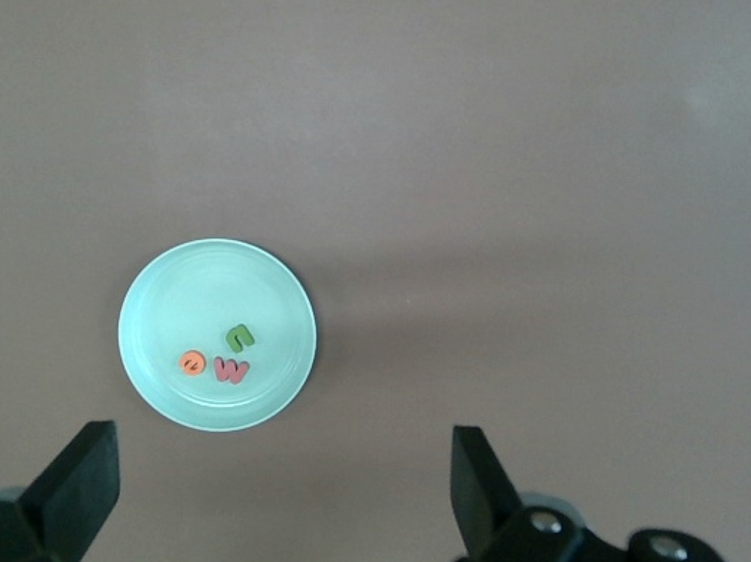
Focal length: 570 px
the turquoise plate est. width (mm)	197
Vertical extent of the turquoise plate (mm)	19
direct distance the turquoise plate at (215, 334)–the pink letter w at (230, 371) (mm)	41
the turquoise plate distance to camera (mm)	587
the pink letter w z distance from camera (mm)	587
